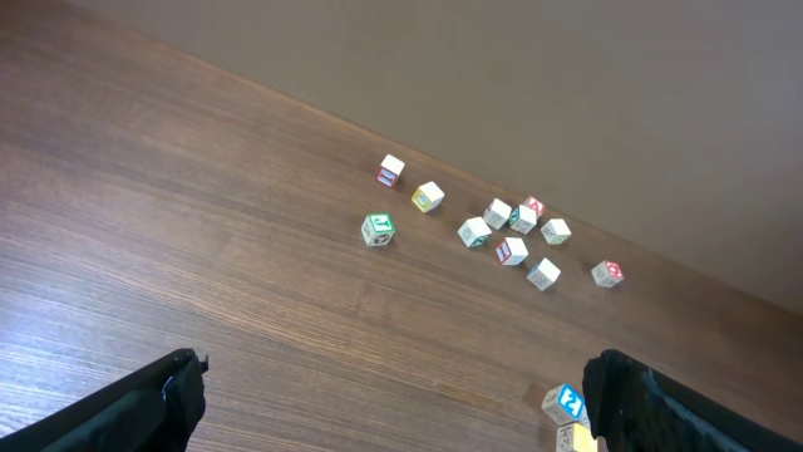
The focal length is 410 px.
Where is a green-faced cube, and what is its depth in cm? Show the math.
Pixel: (378, 225)
Edge pixels: (361, 229), (394, 229)
Size in pixels = 394 - 361 = 33 px
Real size: about 4.2 cm
Distance from the camera = focal length * real size / size in pixels = 410 * 4.2 / 33 = 52.2 cm
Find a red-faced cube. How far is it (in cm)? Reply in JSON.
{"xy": [392, 165], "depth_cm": 58.8}
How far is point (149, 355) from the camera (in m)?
0.356
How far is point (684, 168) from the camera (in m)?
0.626
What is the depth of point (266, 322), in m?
0.414
